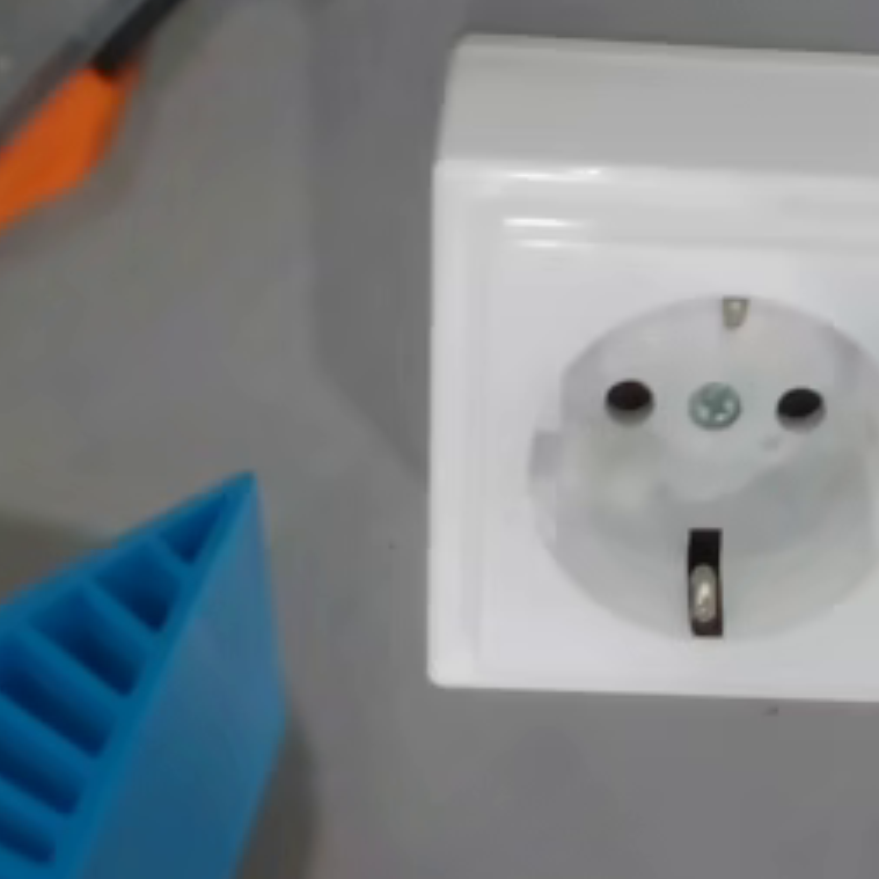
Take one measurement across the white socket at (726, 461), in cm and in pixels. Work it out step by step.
Physical span ≈ 7.3 cm
Edge pixels: (718, 691), (742, 52)
Span in the image = √((742 - 718)² + (691 - 52)²) = 639 px
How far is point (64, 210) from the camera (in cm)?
25.4
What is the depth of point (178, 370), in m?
0.265
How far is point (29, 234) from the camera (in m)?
0.256
